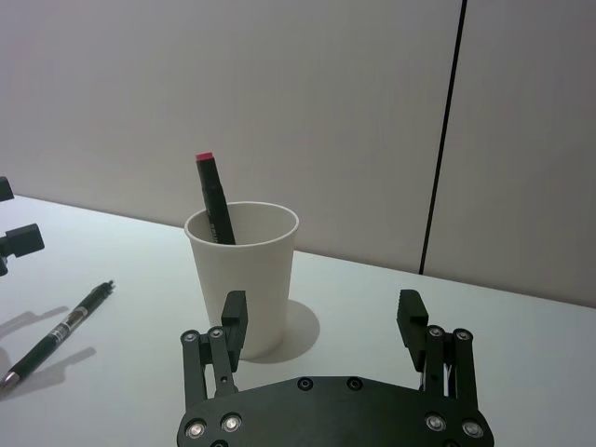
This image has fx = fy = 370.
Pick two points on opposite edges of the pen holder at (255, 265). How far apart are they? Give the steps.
True span ≈ 12.8 cm
Opposite edges: (235, 202), (275, 346)
Apparent span = sqrt((275 - 235)^2 + (346 - 202)^2) = 149 px
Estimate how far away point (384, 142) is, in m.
0.395
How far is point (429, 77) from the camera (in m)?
0.355
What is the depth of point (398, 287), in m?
0.408
